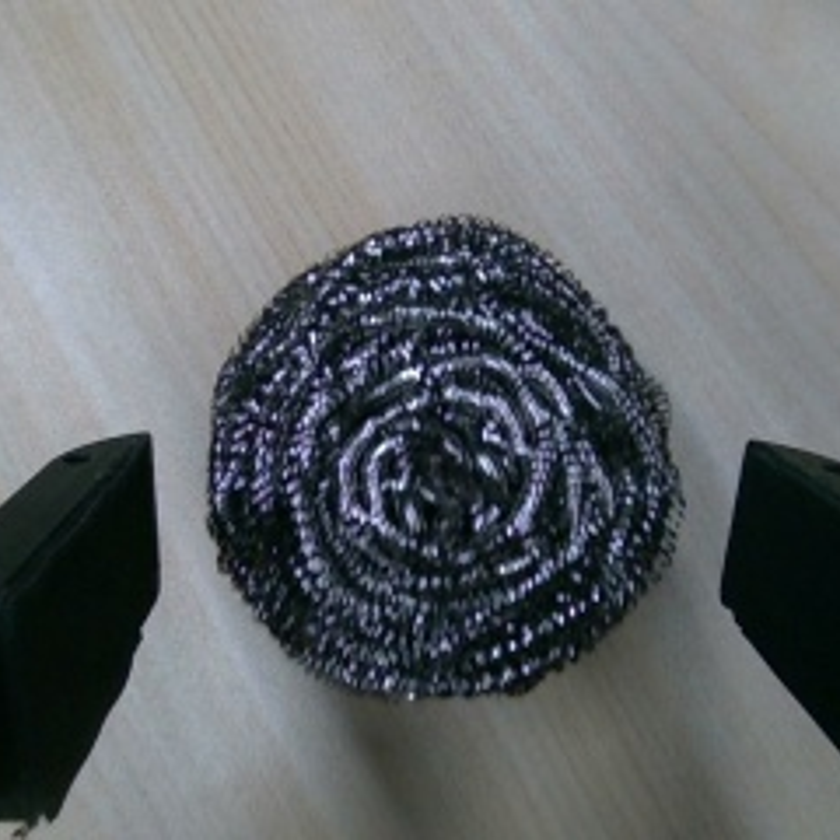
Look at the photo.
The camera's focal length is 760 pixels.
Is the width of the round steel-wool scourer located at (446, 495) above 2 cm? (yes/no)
yes
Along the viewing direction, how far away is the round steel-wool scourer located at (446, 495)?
approximately 8.4 cm
